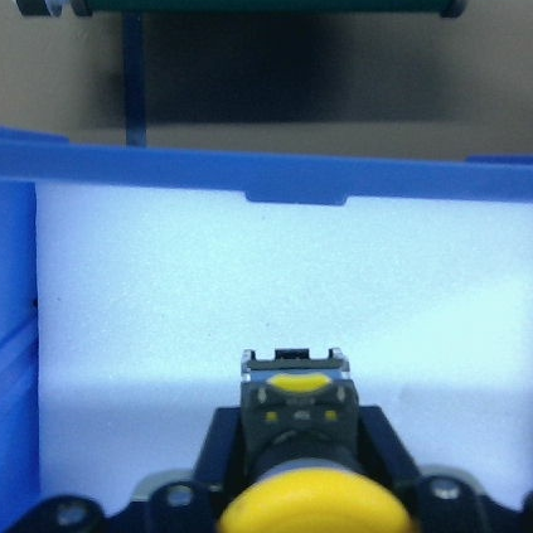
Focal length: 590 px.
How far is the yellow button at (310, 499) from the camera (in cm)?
11.1
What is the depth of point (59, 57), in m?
0.296
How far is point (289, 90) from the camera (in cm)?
30.5
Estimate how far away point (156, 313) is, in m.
0.283
